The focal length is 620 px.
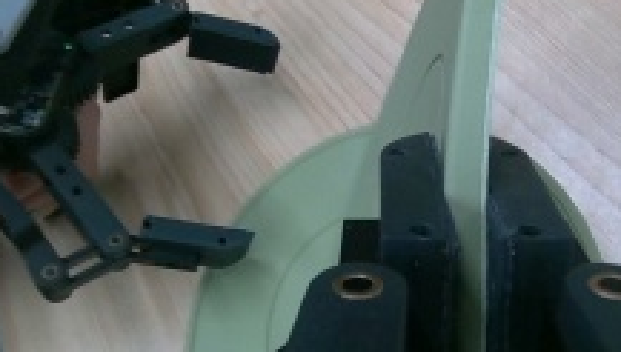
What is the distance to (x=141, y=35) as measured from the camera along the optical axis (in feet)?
0.87

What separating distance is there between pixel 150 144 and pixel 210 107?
0.04m

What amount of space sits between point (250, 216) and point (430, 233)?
0.613 ft

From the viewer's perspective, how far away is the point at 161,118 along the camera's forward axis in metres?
0.34

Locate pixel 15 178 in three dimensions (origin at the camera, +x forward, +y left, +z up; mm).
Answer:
(242, 106, -1)

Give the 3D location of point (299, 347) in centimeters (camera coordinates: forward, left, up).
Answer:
(6.3, 0.1, -1.7)

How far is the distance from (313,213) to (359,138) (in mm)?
35

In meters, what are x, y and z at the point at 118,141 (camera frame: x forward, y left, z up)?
(0.347, 0.100, 0.019)

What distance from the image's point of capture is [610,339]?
0.196 ft

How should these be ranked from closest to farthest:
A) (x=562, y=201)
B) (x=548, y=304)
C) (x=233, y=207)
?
1. (x=548, y=304)
2. (x=562, y=201)
3. (x=233, y=207)

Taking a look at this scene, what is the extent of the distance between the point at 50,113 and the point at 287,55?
0.12 m

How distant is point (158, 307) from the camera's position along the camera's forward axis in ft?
0.93

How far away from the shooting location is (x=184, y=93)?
339 millimetres

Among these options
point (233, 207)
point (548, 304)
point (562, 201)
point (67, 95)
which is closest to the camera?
point (548, 304)

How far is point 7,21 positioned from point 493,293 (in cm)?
17.3

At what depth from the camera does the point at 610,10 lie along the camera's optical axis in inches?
9.15

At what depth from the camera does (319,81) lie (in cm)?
29.5

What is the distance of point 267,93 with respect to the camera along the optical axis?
30.8 centimetres

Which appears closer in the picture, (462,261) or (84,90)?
(462,261)

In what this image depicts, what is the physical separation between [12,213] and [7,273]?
0.462 feet

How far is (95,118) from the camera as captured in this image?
0.30 meters

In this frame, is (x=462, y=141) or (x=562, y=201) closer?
(x=462, y=141)
